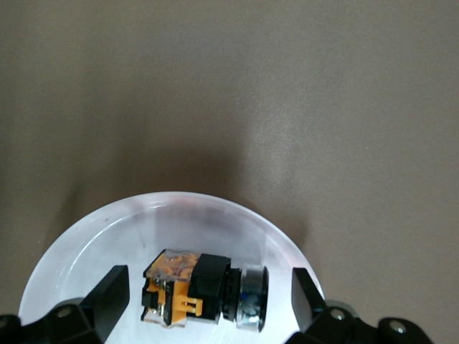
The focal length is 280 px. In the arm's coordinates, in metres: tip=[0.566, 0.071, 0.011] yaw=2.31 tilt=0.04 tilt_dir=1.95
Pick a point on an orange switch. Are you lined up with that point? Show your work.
Orange switch: pixel (204, 294)
Spot straight below the gripper: (212, 274)
Gap right in the picture ≈ -0.003 m
Gap up in the picture ≈ -0.001 m
Picture right, in the arm's axes = (cos(yaw), sin(yaw)) = (cos(2.31), sin(2.31)) = (-0.674, 0.739)
Picture up, in the arm's axes = (-sin(yaw), cos(yaw)) = (-0.739, -0.674)
Move = gap right × picture right + gap up × picture up = -0.003 × (-0.674, 0.739) + (-0.001) × (-0.739, -0.674) = (0.003, -0.002) m
Target = tip + move = (0.566, 0.071) + (0.003, -0.002) = (0.569, 0.069) m
Length of the move = √(0.003² + (-0.002)²) = 0.004 m
Lined up (within 0.02 m)? 0.004 < 0.02, so yes
